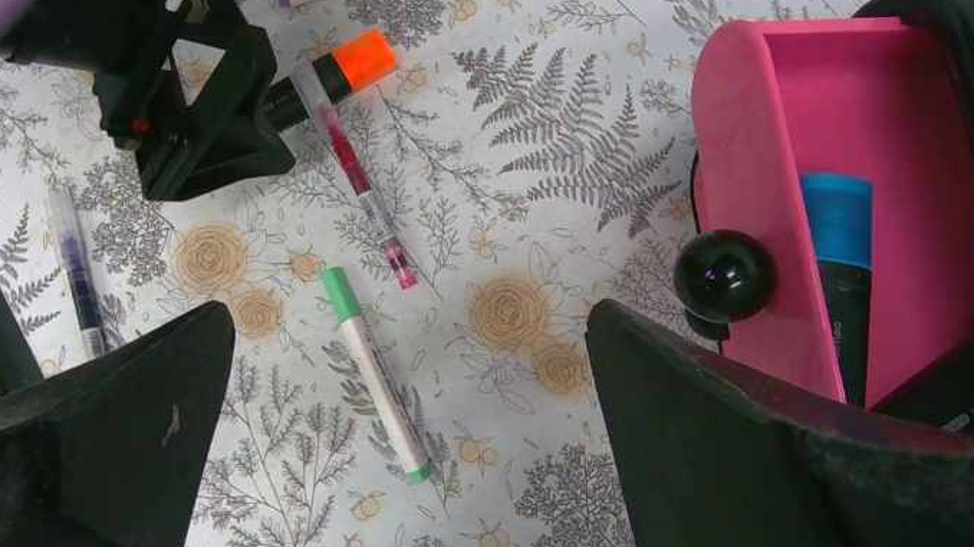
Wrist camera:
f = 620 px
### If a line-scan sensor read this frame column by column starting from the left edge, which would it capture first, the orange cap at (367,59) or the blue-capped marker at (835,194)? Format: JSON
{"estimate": "the orange cap"}

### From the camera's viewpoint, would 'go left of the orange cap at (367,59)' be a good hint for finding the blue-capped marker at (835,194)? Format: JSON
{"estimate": "no"}

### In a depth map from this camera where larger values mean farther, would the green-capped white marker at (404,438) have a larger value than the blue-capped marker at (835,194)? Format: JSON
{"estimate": "yes"}

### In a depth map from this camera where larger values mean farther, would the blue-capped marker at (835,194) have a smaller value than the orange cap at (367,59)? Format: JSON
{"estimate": "yes"}

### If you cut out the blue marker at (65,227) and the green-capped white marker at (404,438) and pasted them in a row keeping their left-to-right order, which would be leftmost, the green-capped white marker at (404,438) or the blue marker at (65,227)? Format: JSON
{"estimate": "the blue marker"}

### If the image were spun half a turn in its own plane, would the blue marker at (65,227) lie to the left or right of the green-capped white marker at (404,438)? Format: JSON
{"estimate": "right"}

